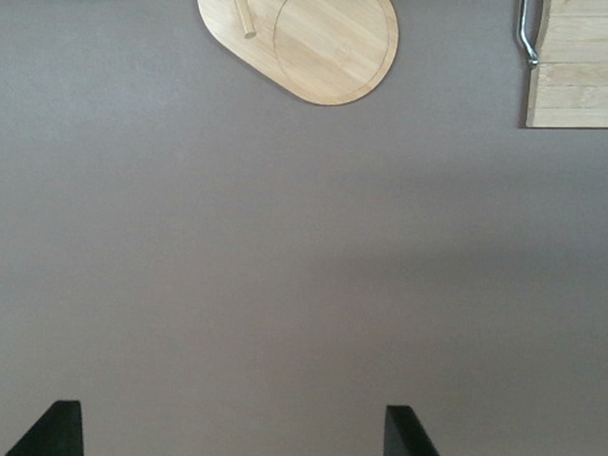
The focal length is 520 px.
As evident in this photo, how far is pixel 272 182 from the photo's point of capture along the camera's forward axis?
1.886 ft

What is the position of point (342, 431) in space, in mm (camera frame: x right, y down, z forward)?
(47, 254, 640)

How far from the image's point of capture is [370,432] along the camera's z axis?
642 millimetres

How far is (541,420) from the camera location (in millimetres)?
651

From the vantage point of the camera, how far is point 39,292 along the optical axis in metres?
0.583

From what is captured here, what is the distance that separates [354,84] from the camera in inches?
21.76

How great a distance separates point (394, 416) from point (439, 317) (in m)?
0.489

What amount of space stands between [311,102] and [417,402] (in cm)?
38.1

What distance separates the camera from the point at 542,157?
0.587m

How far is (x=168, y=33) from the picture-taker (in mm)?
538

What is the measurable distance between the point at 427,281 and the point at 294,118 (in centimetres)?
24.1

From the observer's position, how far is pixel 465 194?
59.0 centimetres

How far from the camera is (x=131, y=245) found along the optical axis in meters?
0.579

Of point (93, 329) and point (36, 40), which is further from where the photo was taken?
point (93, 329)

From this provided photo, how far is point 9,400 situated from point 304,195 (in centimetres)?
44.5

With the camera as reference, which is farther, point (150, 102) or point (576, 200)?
point (576, 200)

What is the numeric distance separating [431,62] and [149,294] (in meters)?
0.408

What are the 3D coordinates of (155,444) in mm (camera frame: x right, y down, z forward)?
(-188, 274, 630)

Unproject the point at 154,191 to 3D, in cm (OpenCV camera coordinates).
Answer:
(-16.9, -4.1, 56.9)

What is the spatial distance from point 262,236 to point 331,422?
9.86 inches
